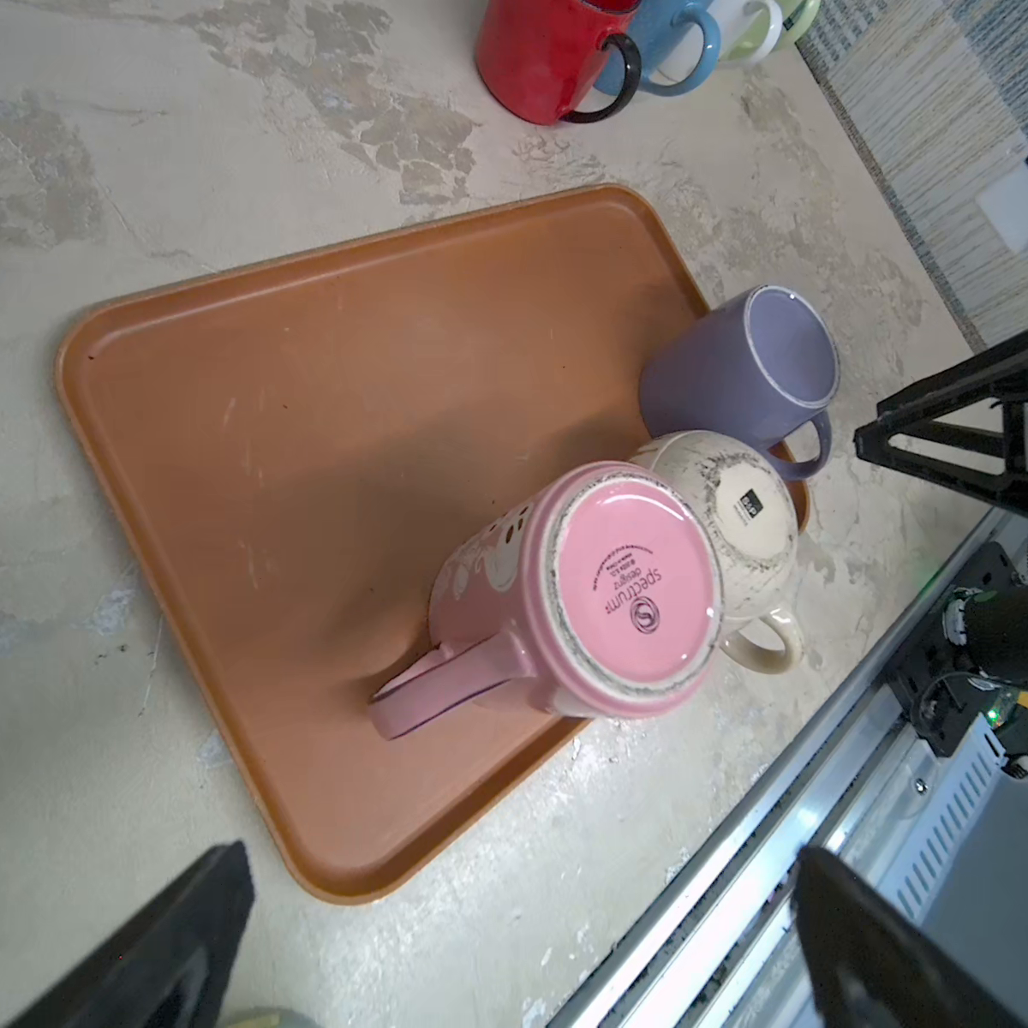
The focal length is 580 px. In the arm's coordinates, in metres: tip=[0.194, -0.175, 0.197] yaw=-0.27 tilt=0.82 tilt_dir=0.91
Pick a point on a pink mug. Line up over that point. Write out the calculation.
Pink mug: at (574, 605)
Where the gripper would land: (357, 730)
Offset right in the picture ≈ 0.052 m
Offset up in the picture ≈ 0.044 m
Picture right, in the arm's axes = (cos(yaw), sin(yaw)) = (cos(-0.27), sin(-0.27)) = (0.964, -0.267)
Picture up, in the arm's axes = (-sin(yaw), cos(yaw)) = (0.267, 0.964)
Move = offset right × picture right + offset up × picture up = 0.052 × (0.964, -0.267) + 0.044 × (0.267, 0.964) = (0.062, 0.029) m
Target = tip + move = (0.194, -0.175) + (0.062, 0.029) = (0.256, -0.146) m
Distance to move = √(0.062² + 0.029²) = 0.068 m
Lined up before moving (within 0.02 m)? 0.068 ≥ 0.02, so no
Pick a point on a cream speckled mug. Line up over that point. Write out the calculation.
Cream speckled mug: at (728, 483)
Where the gripper would land: (357, 730)
Offset right in the picture ≈ 0.151 m
Offset up in the picture ≈ 0.103 m
Picture right, in the arm's axes = (cos(yaw), sin(yaw)) = (cos(-0.27), sin(-0.27)) = (0.964, -0.267)
Picture up, in the arm's axes = (-sin(yaw), cos(yaw)) = (0.267, 0.964)
Move = offset right × picture right + offset up × picture up = 0.151 × (0.964, -0.267) + 0.103 × (0.267, 0.964) = (0.173, 0.059) m
Target = tip + move = (0.194, -0.175) + (0.173, 0.059) = (0.367, -0.116) m
Distance to move = √(0.173² + 0.059²) = 0.183 m
Lined up before moving (within 0.02 m)? 0.183 ≥ 0.02, so no
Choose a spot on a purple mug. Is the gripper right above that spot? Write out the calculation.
Purple mug: at (745, 376)
Where the gripper would land: (357, 730)
Offset right in the picture ≈ 0.183 m
Offset up in the picture ≈ 0.167 m
Picture right, in the arm's axes = (cos(yaw), sin(yaw)) = (cos(-0.27), sin(-0.27)) = (0.964, -0.267)
Picture up, in the arm's axes = (-sin(yaw), cos(yaw)) = (0.267, 0.964)
Move = offset right × picture right + offset up × picture up = 0.183 × (0.964, -0.267) + 0.167 × (0.267, 0.964) = (0.221, 0.112) m
Target = tip + move = (0.194, -0.175) + (0.221, 0.112) = (0.415, -0.063) m
Distance to move = √(0.221² + 0.112²) = 0.248 m
Lined up (within 0.02 m)? 0.248 ≥ 0.02, so no
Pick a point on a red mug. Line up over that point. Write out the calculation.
Red mug: at (540, 55)
Where the gripper would land: (357, 730)
Offset right in the picture ≈ 0.083 m
Offset up in the picture ≈ 0.378 m
Picture right, in the arm's axes = (cos(yaw), sin(yaw)) = (cos(-0.27), sin(-0.27)) = (0.964, -0.267)
Picture up, in the arm's axes = (-sin(yaw), cos(yaw)) = (0.267, 0.964)
Move = offset right × picture right + offset up × picture up = 0.083 × (0.964, -0.267) + 0.378 × (0.267, 0.964) = (0.181, 0.342) m
Target = tip + move = (0.194, -0.175) + (0.181, 0.342) = (0.375, 0.167) m
Distance to move = √(0.181² + 0.342²) = 0.387 m
Lined up before moving (within 0.02 m)? 0.387 ≥ 0.02, so no
